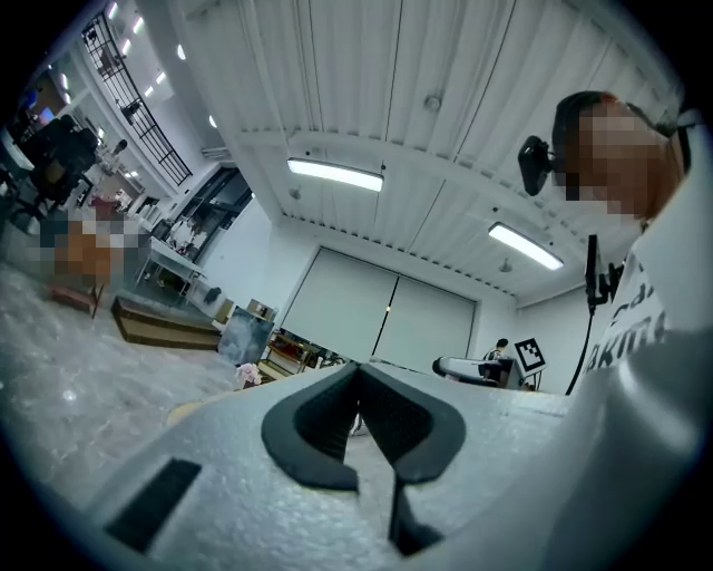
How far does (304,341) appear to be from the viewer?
2.946 meters

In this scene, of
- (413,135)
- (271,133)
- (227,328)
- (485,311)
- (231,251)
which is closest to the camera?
(413,135)

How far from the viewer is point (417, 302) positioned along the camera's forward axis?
3201 mm

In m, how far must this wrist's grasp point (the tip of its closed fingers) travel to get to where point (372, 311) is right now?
3.092

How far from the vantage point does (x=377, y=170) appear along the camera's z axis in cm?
185.6

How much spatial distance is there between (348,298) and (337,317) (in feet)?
1.385

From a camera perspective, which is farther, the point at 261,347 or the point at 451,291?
the point at 451,291

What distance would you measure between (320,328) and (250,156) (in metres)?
3.226

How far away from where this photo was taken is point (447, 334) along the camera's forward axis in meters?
2.967

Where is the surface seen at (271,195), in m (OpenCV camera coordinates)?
(-1.727, -1.701, 3.014)

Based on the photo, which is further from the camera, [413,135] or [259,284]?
[259,284]

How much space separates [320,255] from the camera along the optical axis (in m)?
3.585

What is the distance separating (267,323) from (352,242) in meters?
2.198

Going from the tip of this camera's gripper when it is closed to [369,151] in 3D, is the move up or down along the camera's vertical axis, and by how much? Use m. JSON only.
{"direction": "up", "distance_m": 1.415}

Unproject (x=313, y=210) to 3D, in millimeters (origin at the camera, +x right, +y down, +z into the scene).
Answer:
(-831, -1347, 3096)

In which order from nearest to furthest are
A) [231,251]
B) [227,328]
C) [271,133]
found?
[271,133] < [227,328] < [231,251]

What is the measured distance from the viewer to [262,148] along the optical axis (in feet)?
6.639

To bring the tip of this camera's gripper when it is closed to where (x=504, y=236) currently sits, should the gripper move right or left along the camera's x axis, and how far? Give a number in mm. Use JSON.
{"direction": "right", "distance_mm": 1620}

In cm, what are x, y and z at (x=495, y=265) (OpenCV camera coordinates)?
(242.2, -23.3, 245.4)

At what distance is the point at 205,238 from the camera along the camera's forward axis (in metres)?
3.956

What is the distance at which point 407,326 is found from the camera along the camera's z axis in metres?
3.034

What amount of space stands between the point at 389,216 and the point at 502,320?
3.156 meters

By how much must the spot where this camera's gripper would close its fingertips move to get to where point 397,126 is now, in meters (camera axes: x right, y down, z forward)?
(0.395, -1.563, 1.192)

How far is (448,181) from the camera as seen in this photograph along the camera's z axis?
1.618 metres

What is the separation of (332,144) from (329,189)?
86.6 centimetres

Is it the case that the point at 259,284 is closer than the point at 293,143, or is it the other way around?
the point at 293,143

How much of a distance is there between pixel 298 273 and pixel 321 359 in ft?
5.486
